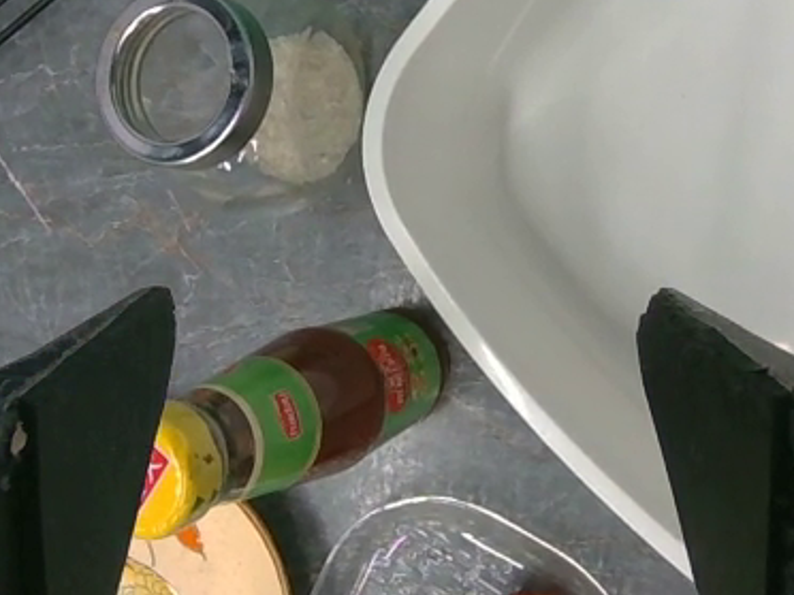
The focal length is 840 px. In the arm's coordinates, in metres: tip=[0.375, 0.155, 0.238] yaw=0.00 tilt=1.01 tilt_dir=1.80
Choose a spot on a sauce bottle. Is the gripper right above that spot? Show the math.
Sauce bottle: pixel (293, 414)
Going straight down, the gripper lands at: (576, 290)
Offset right in the image ≈ -0.067 m
Offset up in the image ≈ -0.035 m
Image right, in the arm's axes = (cos(yaw), sin(yaw)) = (cos(0.00), sin(0.00)) = (1.000, 0.000)
Image up, in the arm's axes = (-sin(yaw), cos(yaw)) = (0.000, 1.000)
Move = offset right × image right + offset up × image up = -0.067 × (1.000, 0.000) + (-0.035) × (0.000, 1.000) = (-0.067, -0.035) m
Goal = tip + move = (0.375, 0.155) + (-0.067, -0.035) = (0.308, 0.120) m
Length of the move = √((-0.067)² + (-0.035)²) = 0.076 m
Lined up (within 0.02 m)? 0.076 ≥ 0.02, so no
